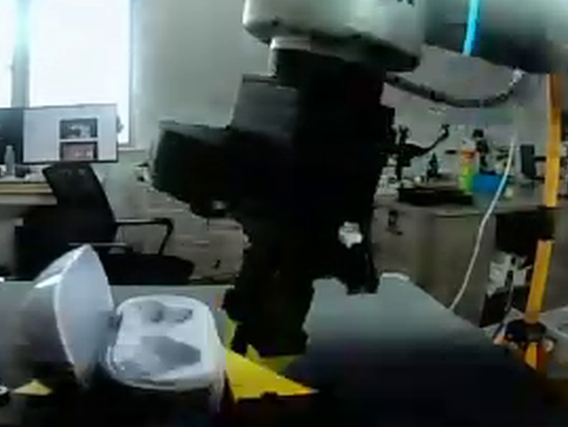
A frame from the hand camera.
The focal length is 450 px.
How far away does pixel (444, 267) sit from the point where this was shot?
About 1570 mm.
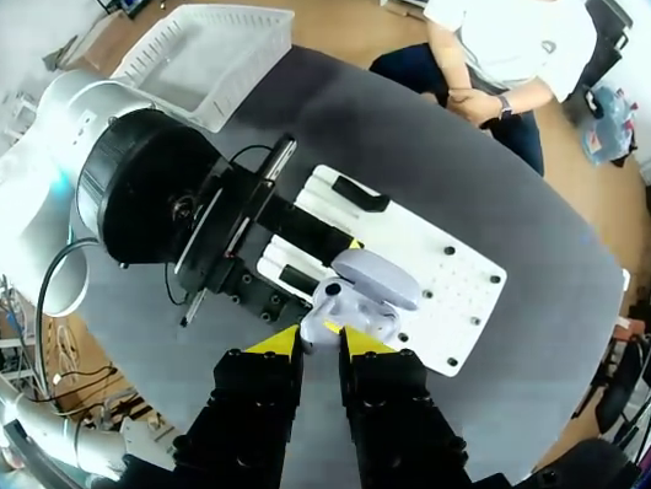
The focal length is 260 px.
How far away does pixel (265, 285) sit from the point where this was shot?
About 141 mm.
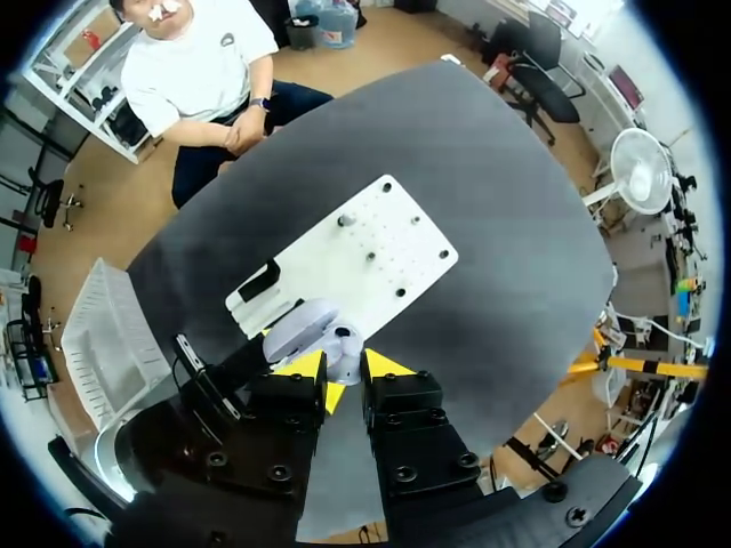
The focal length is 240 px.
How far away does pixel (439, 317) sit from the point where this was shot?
About 311 mm.
